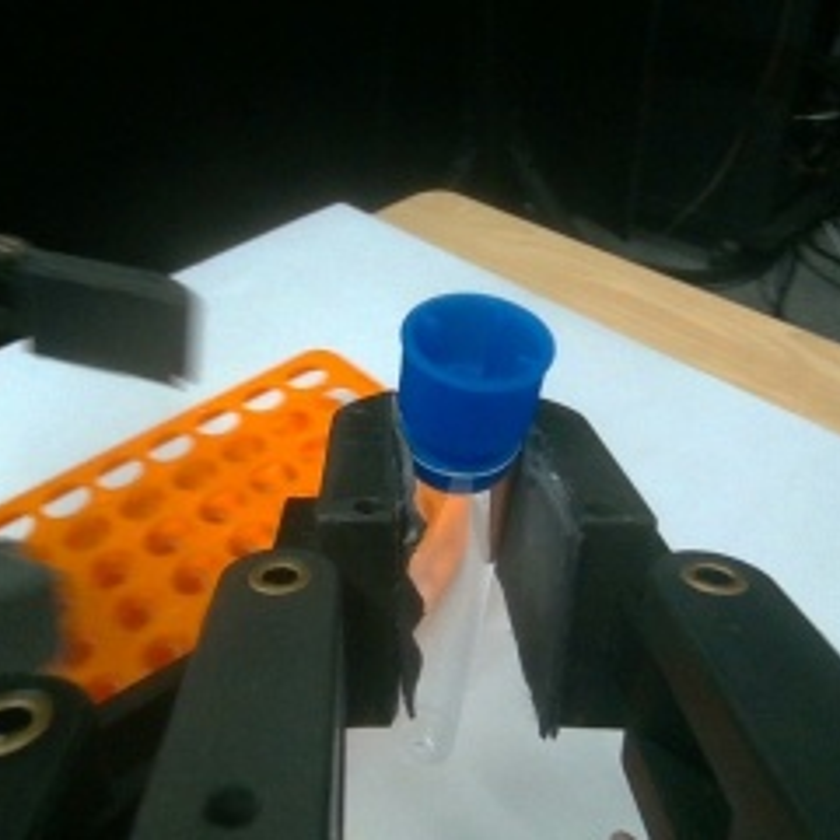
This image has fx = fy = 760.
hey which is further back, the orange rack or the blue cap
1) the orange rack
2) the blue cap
1)
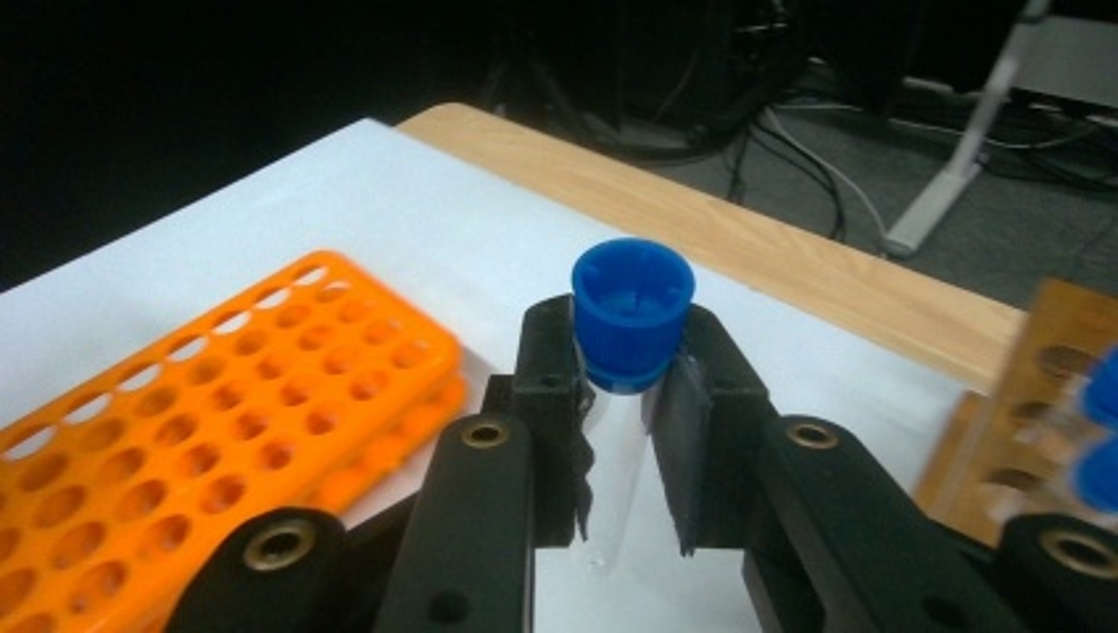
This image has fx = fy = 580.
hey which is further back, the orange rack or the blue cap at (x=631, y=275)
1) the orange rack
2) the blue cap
1)
